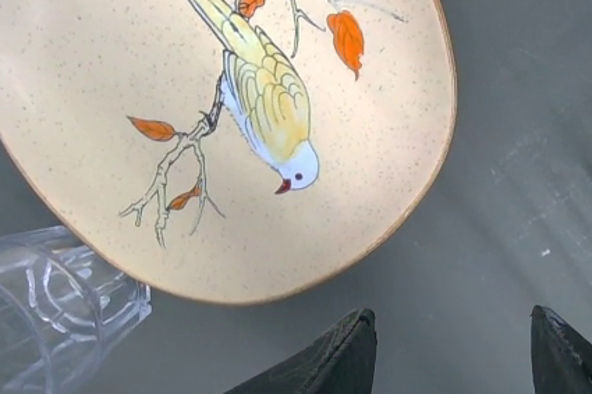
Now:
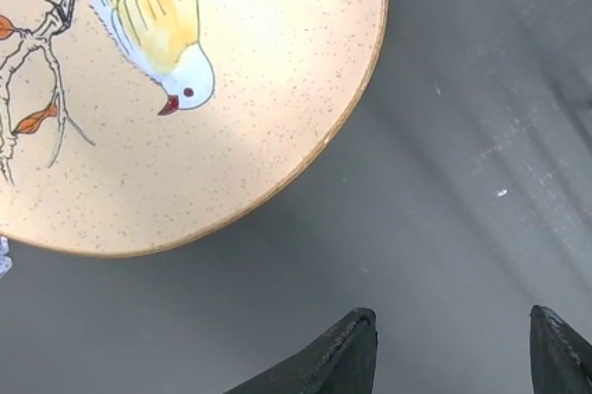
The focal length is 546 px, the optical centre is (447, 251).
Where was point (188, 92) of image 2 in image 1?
[298, 176]
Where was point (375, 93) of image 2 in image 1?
[442, 174]
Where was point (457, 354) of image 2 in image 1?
[508, 389]
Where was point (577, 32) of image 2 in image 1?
out of view
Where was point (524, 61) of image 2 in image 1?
[562, 147]
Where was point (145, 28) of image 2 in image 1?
[269, 129]
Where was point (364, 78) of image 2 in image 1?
[437, 166]
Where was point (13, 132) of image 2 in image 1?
[166, 209]
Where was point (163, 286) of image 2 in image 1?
[267, 328]
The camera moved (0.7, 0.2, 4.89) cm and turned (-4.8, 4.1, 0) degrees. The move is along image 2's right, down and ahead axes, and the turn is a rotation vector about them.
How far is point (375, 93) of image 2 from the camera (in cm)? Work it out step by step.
Match in image 1: (442, 174)
Lens distortion: small
Corrected for the turn = (442, 174) rotated by (4.8, -4.1, 0) degrees = (402, 126)
Parallax in y = 126 − 93 = 33 px
Pixels from centre = 126 − 251 = -125 px
Depth = (focal length × move down − pixels from centre × move ahead) / parallax = (546 × 0.2 − (-125) × 4.89) / 33 = (109.2 − (-611.25)) / 33 = 720.45 / 33 = 21.8 cm
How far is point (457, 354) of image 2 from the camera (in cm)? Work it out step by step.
Match in image 1: (508, 389)
Lens distortion: small
Corrected for the turn = (508, 389) rotated by (4.8, -4.1, 0) degrees = (468, 341)
Parallax in y = 341 − 354 = -13 px
Pixels from centre = 341 − 251 = 90 px
Depth = (focal length × move down − pixels from centre × move ahead) / parallax = (546 × 0.2 − 90 × 4.89) / (-13) = (109.2 − 440.1) / (-13) = -330.9 / (-13) = 25.5 cm
